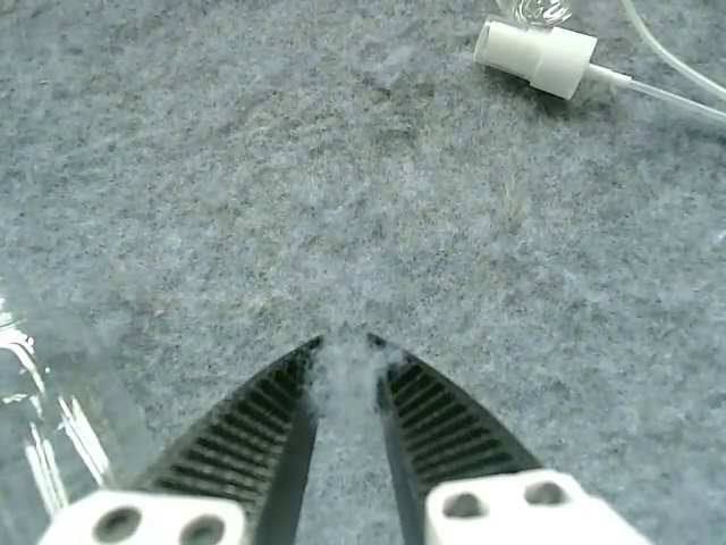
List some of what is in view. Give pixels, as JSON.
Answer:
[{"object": "clear bottle", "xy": [45, 444]}]

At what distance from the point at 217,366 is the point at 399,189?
9.0 cm

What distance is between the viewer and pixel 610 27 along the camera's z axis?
216mm

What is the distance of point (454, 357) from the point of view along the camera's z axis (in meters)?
0.171

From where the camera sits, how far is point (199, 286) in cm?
17.8

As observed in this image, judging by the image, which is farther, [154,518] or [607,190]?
[607,190]

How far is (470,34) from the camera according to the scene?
0.705 feet

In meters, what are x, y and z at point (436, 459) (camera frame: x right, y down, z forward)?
(0.013, 0.033, 0.090)

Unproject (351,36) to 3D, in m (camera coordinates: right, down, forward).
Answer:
(-0.005, -0.097, 0.214)

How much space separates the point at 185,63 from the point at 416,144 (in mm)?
101

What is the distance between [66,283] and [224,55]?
108mm

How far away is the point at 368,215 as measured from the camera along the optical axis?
0.188 meters

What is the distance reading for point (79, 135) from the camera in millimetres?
198

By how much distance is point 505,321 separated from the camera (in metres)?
0.175

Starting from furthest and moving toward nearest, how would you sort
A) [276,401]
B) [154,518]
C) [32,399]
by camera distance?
[32,399], [276,401], [154,518]

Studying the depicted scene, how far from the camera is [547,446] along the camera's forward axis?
0.532ft

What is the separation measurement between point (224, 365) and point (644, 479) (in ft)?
0.452

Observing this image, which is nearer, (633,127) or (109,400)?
(109,400)
